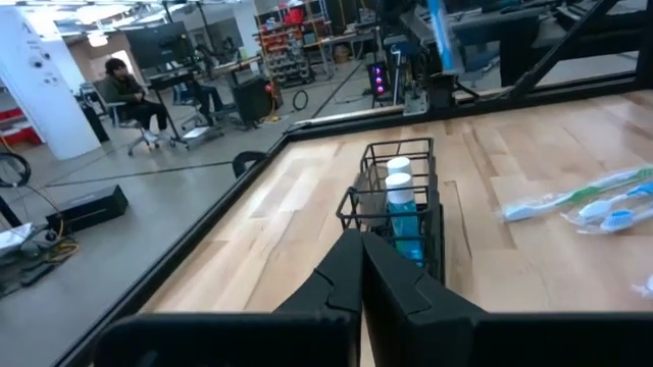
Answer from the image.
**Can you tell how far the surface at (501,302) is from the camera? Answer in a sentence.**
The camera sees the surface at (501,302) at a depth of 288 mm.

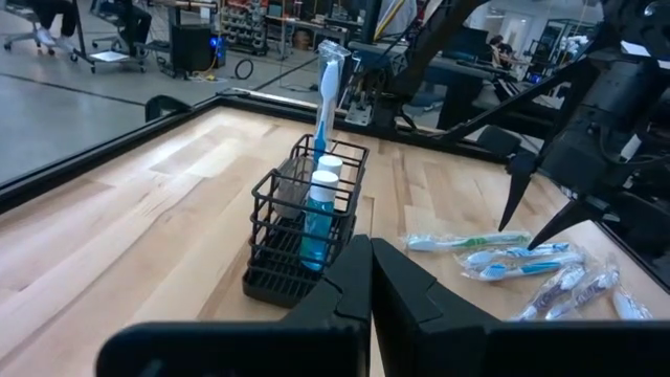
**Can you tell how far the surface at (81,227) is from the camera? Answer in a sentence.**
The camera sees the surface at (81,227) at a depth of 343 mm.

